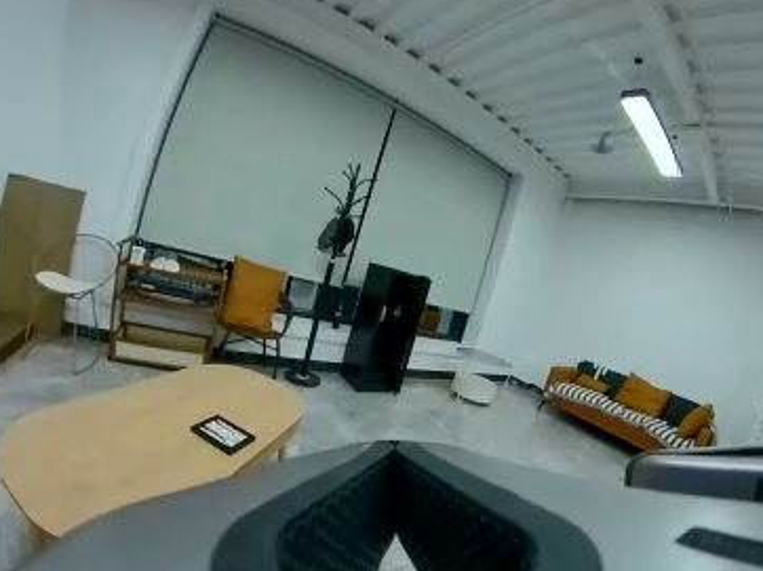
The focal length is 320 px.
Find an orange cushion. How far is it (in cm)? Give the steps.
Location: (253, 287)
Edges: (228, 290), (277, 303)
Size in pixels = sqrt((277 - 228)**2 + (303 - 290)**2) = 51 px
Physical size ~ 37.1 cm
Depth = focal length * physical size / size in pixels = 320 * 37.1 / 51 = 232.8 cm
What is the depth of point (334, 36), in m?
2.19
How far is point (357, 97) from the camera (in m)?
2.73
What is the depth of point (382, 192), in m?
3.05
